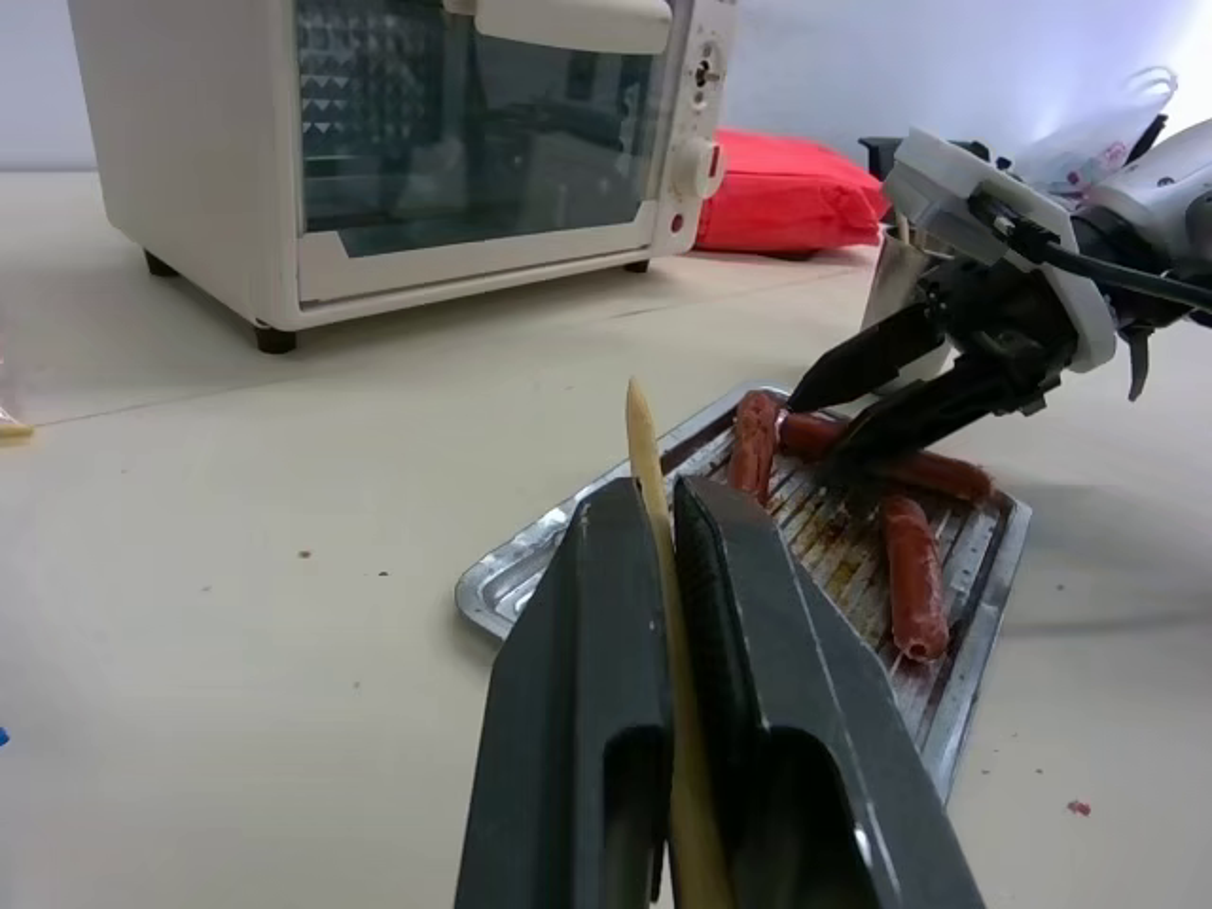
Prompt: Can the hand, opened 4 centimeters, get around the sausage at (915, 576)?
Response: yes

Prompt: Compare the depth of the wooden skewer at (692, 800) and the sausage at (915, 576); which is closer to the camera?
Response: wooden skewer

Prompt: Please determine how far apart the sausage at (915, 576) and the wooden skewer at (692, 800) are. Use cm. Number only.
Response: 21.0

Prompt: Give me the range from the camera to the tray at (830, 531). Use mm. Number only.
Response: 290

